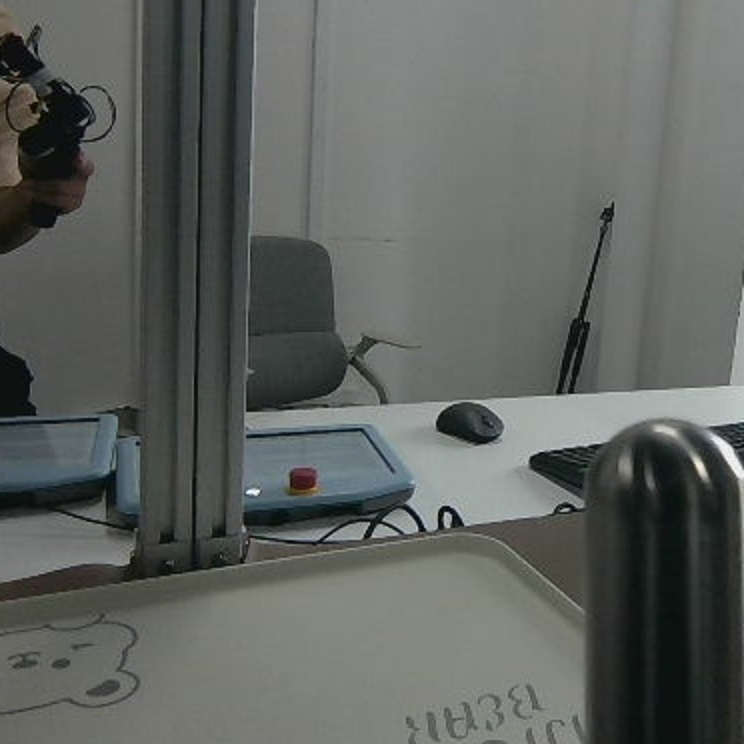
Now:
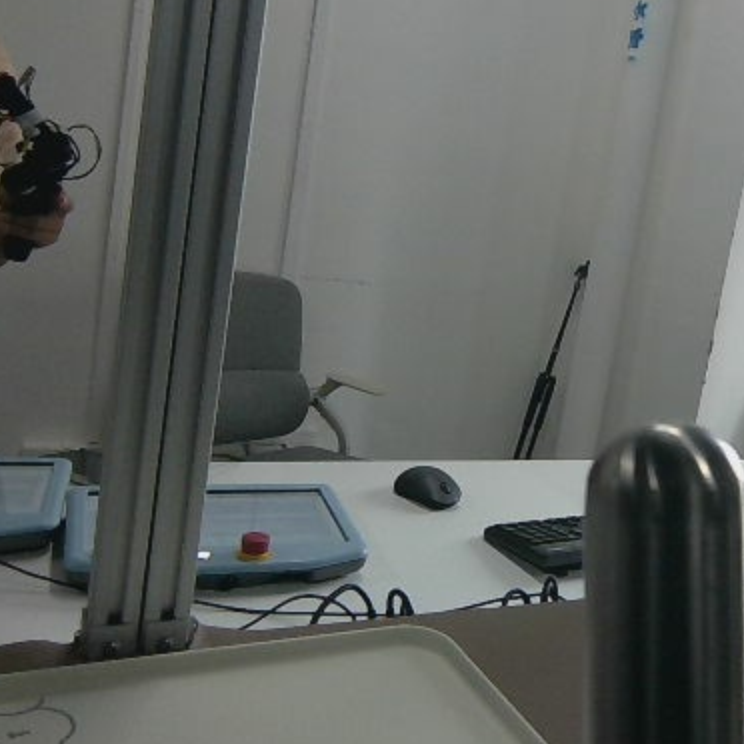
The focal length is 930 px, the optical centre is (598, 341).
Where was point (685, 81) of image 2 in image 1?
[698, 7]
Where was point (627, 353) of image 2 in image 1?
[658, 291]
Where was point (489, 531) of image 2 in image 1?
[533, 458]
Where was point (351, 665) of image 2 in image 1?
[406, 571]
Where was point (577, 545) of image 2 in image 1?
hidden
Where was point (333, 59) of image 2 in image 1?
[340, 14]
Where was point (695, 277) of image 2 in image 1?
[722, 208]
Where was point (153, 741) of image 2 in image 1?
[214, 646]
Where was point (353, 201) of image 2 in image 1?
[372, 157]
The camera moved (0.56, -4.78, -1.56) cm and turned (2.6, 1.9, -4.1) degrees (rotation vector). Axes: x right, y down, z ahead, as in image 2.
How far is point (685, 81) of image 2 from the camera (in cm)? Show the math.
Match in image 1: (698, 7)
Lens distortion: small
Without the rotation = (698, 7) rotated by (-2.6, -1.9, 4.1) degrees = (687, 62)
Disparity in y = 62 - 81 = -19 px
Pixels from centre = 62 - 341 = -279 px
Depth = (focal length × move down - pixels from centre × move ahead) / disparity = (930 × (-4.78) - (-279) × (-1.56)) / (-19) = (-4445.4 - 435.24) / (-19) = -4880.64 / (-19) = 256.9 cm
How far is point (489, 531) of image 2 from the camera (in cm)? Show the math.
Match in image 1: (533, 458)
Lens distortion: small
Without the rotation = (533, 458) rotated by (-2.6, -1.9, 4.1) degrees = (492, 495)
Disparity in y = 495 - 531 = -36 px
Pixels from centre = 495 - 341 = 154 px
Depth = (focal length × move down - pixels from centre × move ahead) / disparity = (930 × (-4.78) - 154 × (-1.56)) / (-36) = (-4445.4 - (-240.24)) / (-36) = -4205.16 / (-36) = 116.8 cm
